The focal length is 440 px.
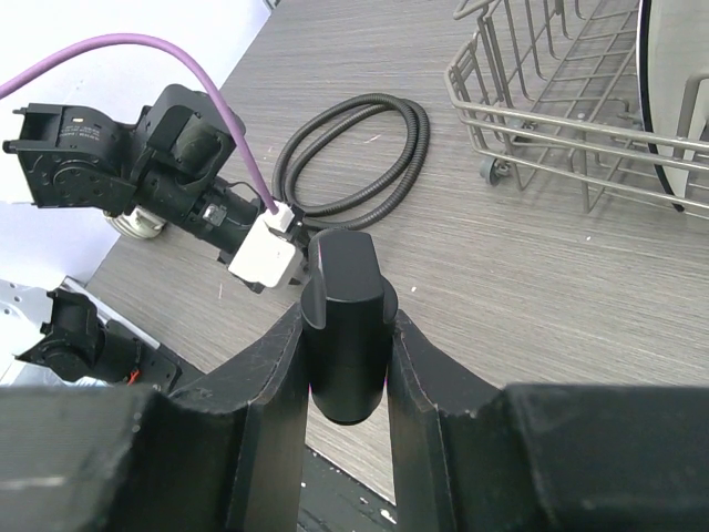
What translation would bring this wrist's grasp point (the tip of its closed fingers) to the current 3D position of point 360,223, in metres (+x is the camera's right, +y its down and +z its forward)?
(0.008, -0.068, 0.367)

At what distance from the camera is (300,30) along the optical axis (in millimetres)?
807

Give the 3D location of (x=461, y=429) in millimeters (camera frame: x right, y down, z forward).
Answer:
(11, 17, 45)

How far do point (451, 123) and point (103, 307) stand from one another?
1.968 feet

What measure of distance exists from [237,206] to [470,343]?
0.255m

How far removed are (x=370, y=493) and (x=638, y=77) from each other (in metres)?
0.372

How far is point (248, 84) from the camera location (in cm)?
80.4

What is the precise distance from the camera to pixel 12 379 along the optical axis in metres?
0.732

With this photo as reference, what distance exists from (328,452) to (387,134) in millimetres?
394

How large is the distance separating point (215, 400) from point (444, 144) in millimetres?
502

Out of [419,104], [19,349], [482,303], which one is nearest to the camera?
[482,303]

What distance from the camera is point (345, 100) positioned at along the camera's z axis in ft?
2.040

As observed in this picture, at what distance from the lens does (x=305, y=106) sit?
68.9 centimetres

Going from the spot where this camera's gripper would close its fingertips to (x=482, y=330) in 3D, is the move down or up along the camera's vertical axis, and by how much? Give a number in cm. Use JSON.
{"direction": "down", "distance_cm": 4.3}

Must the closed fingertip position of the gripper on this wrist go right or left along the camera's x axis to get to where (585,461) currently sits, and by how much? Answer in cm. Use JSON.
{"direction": "right", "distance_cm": 1.9}

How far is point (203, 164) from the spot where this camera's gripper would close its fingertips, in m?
0.272

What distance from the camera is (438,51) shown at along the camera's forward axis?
60.4cm

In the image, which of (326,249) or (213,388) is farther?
(326,249)

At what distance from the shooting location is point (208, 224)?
401 mm

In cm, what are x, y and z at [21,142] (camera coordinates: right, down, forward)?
(-24.3, -8.9, 31.2)

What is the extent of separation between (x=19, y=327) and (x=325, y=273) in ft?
1.639

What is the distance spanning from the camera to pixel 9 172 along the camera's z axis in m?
0.316

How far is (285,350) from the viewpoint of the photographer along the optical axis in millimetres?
100

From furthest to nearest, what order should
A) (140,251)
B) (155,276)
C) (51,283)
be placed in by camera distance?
(51,283)
(140,251)
(155,276)

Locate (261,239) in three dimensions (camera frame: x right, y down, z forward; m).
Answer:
(-0.080, -0.022, 0.369)

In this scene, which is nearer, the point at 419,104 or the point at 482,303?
the point at 482,303

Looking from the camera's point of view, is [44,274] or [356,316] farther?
[44,274]
